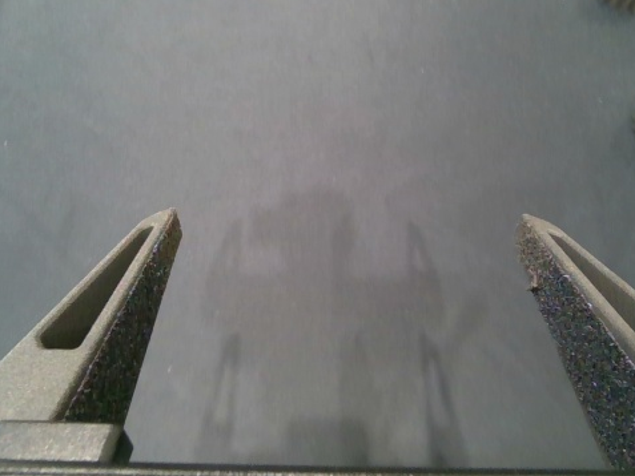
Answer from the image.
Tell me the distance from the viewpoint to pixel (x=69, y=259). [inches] About 9.9 inches.
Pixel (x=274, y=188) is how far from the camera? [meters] About 0.270 meters.
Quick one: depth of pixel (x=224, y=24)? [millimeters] About 319 millimeters.
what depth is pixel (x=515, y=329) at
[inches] About 9.4 inches.
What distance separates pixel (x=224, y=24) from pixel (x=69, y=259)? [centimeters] About 20.0 centimeters.
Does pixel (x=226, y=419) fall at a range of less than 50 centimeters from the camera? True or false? True.
